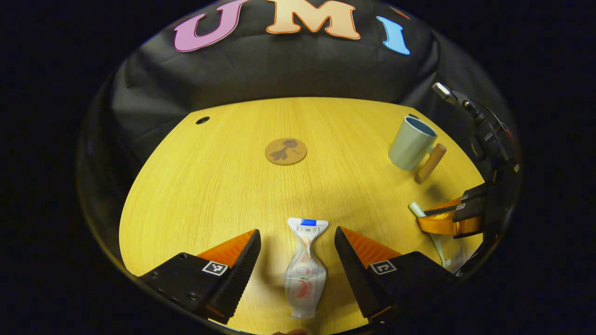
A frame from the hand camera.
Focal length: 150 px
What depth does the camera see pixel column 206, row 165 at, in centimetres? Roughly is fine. About 27 cm from the camera.
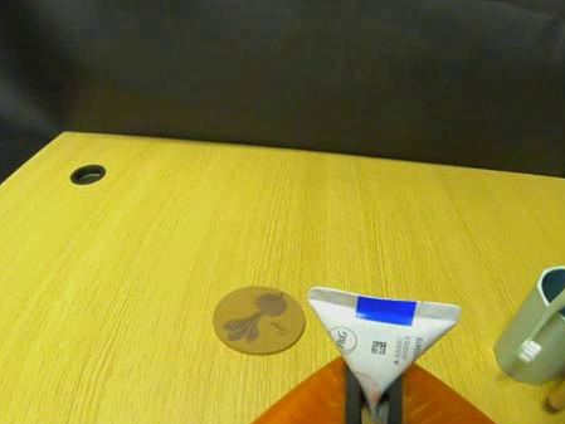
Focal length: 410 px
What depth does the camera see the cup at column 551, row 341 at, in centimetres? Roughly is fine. About 25 cm from the camera.
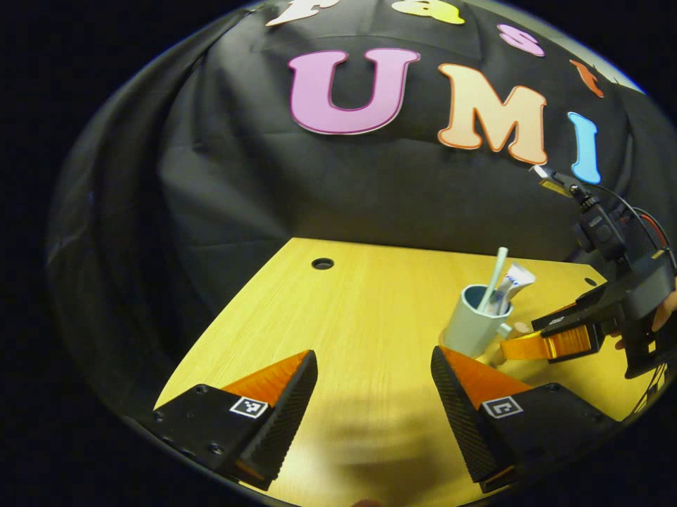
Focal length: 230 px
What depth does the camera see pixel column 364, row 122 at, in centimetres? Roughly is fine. About 43 cm from the camera.
